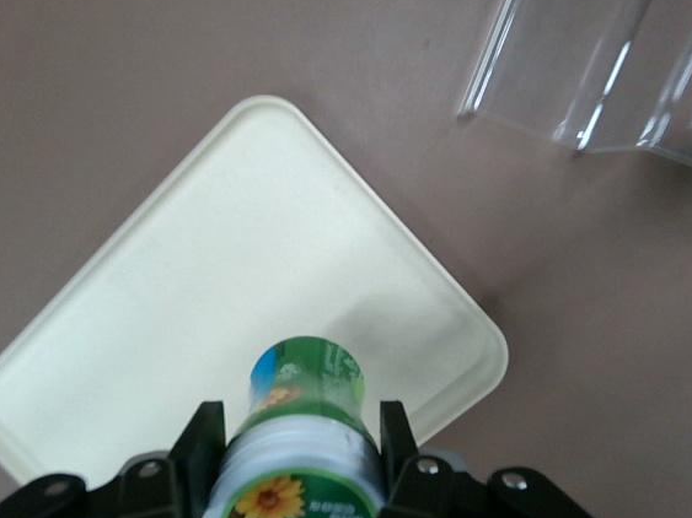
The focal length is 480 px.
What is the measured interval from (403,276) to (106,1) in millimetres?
289

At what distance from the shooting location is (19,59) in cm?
34.2

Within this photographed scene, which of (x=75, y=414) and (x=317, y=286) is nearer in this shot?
(x=317, y=286)

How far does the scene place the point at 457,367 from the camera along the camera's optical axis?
1.139ft

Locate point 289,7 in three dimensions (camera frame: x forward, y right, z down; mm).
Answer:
(319, -39, -171)

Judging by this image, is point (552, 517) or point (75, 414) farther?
point (75, 414)

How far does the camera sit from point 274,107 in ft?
1.077

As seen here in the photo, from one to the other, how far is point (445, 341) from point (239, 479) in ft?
0.785

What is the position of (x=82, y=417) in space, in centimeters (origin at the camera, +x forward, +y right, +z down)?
(38.5, -21.8, 13.2)

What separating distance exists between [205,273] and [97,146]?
0.125 m

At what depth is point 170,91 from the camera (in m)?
0.336

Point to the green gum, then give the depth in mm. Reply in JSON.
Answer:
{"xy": [300, 447], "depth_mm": 131}

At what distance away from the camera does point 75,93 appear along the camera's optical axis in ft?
1.123

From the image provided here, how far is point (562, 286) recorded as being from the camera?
333 mm

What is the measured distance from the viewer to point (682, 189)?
1.035ft

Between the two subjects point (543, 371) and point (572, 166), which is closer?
point (572, 166)

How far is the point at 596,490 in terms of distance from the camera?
1.163 feet

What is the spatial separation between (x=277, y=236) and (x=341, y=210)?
0.050 m
